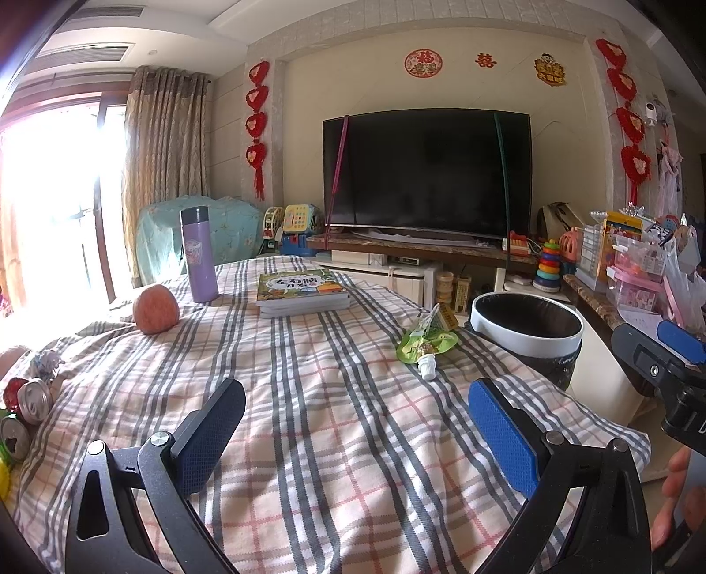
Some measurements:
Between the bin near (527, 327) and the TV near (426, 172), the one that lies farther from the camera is the TV.
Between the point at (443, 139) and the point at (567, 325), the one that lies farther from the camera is the point at (443, 139).
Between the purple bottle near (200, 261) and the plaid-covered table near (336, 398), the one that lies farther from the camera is the purple bottle.
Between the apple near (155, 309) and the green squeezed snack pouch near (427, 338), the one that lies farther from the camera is the apple.
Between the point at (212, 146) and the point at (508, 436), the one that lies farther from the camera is the point at (212, 146).
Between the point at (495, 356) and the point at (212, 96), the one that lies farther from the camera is the point at (212, 96).
